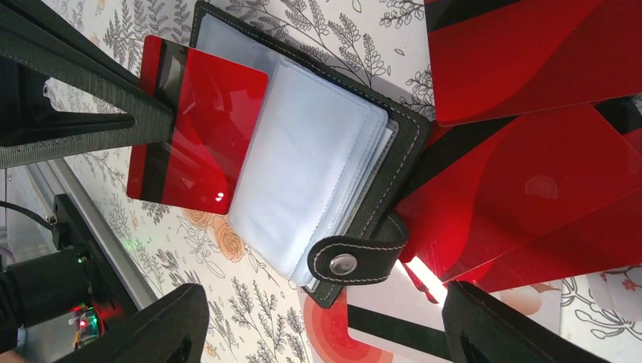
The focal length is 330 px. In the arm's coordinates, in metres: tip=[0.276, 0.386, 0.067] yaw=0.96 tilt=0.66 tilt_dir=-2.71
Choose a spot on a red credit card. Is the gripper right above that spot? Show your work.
Red credit card: at (183, 169)
Where the gripper would land: (373, 269)
Error right in the picture ≈ -0.103 m
Error up in the picture ≈ 0.033 m
Picture right, in the arm's axes = (cos(yaw), sin(yaw)) = (cos(0.96), sin(0.96)) = (0.574, 0.819)
Picture up, in the arm's axes = (-sin(yaw), cos(yaw)) = (-0.819, 0.574)
Move = error right × picture right + error up × picture up = -0.103 × (0.574, 0.819) + 0.033 × (-0.819, 0.574) = (-0.086, -0.065) m
Target = tip + move = (0.276, 0.386) + (-0.086, -0.065) = (0.190, 0.321) m
Length of the move = √((-0.086)² + (-0.065)²) = 0.108 m
Lined up (within 0.02 m)? 0.108 ≥ 0.02, so no
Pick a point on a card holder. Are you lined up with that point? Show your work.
Card holder: at (350, 227)
Where the gripper would land: (373, 269)
Error right in the picture ≈ -0.022 m
Error up in the picture ≈ 0.008 m
Picture right, in the arm's axes = (cos(yaw), sin(yaw)) = (cos(0.96), sin(0.96)) = (0.574, 0.819)
Picture up, in the arm's axes = (-sin(yaw), cos(yaw)) = (-0.819, 0.574)
Move = error right × picture right + error up × picture up = -0.022 × (0.574, 0.819) + 0.008 × (-0.819, 0.574) = (-0.019, -0.013) m
Target = tip + move = (0.276, 0.386) + (-0.019, -0.013) = (0.257, 0.373) m
Length of the move = √((-0.019)² + (-0.013)²) = 0.023 m
Lined up (within 0.02 m)? 0.023 ≥ 0.02, so no
